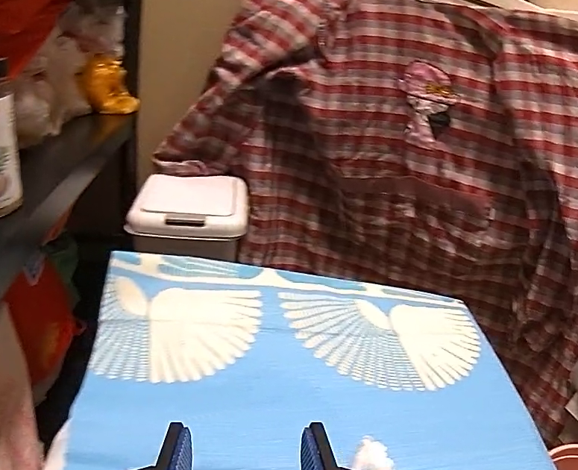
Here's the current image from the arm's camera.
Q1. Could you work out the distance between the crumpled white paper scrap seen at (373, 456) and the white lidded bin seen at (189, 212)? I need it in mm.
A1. That's roughly 494 mm.

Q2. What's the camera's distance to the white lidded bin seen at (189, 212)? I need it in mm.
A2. Its depth is about 719 mm.

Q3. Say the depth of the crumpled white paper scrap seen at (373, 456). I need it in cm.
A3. It's 33.7 cm away.

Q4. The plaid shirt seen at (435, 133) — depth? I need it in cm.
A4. 76.7 cm or so.

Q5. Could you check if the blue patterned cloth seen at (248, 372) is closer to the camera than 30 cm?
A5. No

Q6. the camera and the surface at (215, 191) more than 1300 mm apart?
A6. No

